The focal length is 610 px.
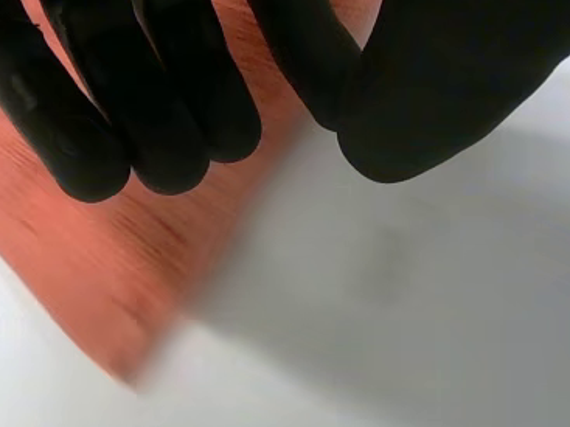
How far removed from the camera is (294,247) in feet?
0.57

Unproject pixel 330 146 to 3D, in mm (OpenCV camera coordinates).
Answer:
(13, -20, 180)

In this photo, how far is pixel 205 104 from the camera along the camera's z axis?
12.7 centimetres

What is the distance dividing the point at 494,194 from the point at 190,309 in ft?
0.30

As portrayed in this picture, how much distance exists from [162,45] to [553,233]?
0.322 feet

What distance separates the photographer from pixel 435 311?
0.492 ft

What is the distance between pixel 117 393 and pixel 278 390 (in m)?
0.06

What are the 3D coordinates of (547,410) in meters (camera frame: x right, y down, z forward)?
(0.055, 0.042, 0.133)

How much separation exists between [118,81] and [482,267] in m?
0.09

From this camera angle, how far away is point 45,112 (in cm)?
10.9

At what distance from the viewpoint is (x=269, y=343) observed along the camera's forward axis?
0.548ft

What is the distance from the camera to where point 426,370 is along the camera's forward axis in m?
0.15

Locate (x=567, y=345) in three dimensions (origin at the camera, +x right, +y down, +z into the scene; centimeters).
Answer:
(6.0, 2.8, 13.6)

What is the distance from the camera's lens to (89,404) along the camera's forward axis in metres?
0.19

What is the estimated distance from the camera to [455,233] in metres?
0.15

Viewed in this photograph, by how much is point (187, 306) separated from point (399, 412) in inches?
2.77

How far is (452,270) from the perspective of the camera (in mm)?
151

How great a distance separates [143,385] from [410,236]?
0.298 ft
